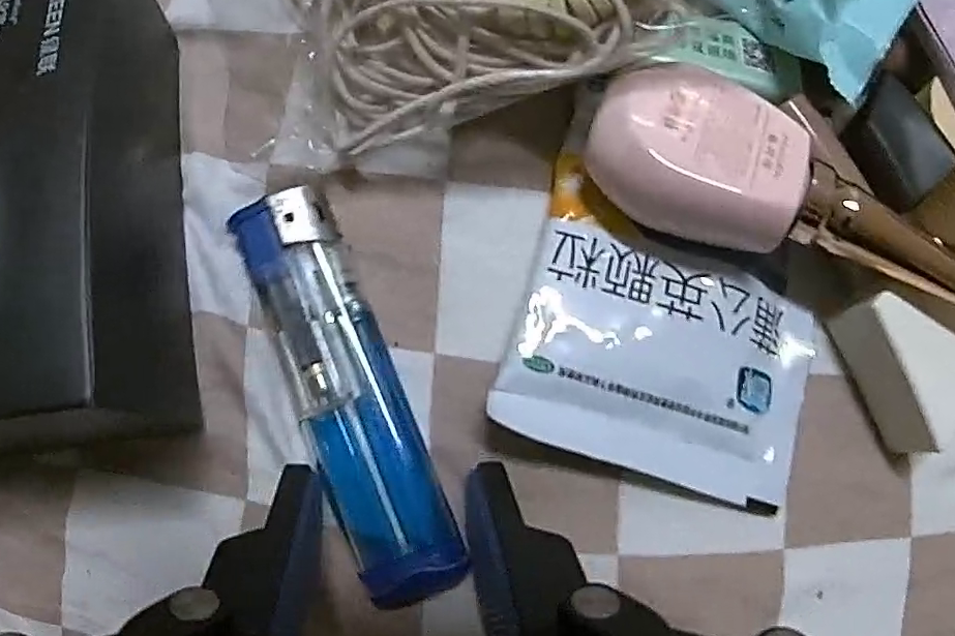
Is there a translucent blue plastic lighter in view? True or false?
true
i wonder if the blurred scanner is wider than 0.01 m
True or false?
I don't see a blurred scanner.
